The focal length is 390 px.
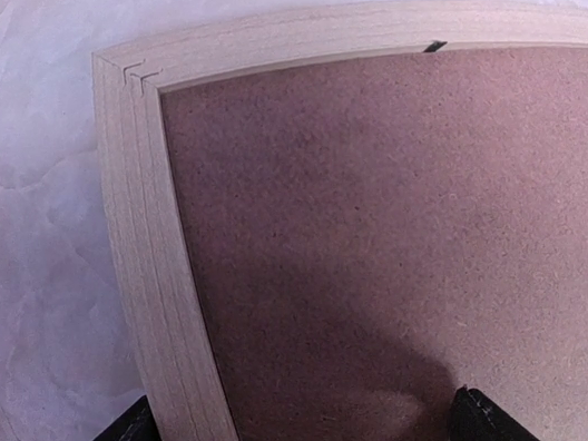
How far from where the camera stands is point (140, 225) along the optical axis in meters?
0.107

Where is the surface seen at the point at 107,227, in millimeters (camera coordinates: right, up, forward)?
(-57, -2, 111)

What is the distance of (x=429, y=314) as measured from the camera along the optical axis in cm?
11.3

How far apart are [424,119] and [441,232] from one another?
38 millimetres

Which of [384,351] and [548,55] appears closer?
[384,351]

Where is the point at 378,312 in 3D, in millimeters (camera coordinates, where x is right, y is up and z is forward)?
(25, -27, 113)

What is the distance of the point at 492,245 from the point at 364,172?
0.163 feet

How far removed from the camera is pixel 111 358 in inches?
4.14

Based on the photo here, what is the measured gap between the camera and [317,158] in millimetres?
120

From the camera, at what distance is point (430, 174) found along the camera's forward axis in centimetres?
12.1

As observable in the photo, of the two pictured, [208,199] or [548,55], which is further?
[548,55]

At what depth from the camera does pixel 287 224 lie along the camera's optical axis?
0.380 ft

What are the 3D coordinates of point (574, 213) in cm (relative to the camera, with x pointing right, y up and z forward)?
(10.6, 0.3, 12.3)

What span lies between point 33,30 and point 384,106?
0.138 meters

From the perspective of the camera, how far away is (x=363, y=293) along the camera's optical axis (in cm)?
11.4

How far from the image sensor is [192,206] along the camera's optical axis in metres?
0.115

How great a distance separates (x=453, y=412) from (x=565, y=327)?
0.199ft

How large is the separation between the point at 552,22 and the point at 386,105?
108mm

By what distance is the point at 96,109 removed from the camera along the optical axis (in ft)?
0.371

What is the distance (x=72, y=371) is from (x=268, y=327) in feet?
0.210
